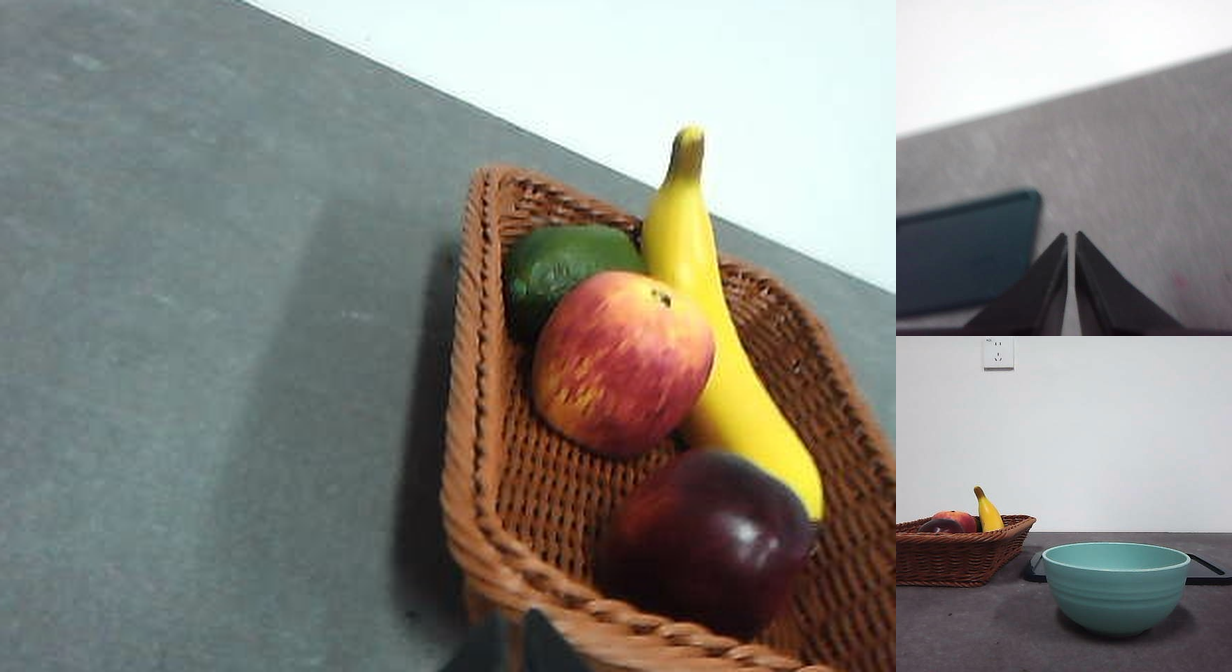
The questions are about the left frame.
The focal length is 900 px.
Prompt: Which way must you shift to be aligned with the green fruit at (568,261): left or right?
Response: right

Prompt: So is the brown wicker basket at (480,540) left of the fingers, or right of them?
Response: left

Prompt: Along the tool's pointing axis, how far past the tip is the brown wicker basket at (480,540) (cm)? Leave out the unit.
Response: 9.8

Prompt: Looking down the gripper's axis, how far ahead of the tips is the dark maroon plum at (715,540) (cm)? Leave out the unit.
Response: 14.2

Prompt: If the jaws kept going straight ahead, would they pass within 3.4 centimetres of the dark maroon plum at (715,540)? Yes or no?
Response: No

